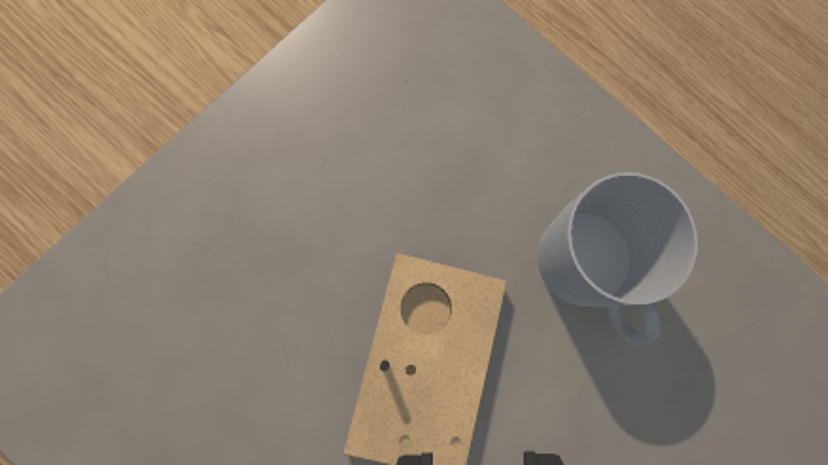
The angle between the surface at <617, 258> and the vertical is 89°.
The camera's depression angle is 79°.
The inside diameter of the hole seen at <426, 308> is 3.9cm.
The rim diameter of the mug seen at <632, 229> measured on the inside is 8.3cm.
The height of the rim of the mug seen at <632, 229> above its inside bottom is 9.6cm.
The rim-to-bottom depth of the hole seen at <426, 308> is 1.4cm.
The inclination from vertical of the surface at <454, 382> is 90°.
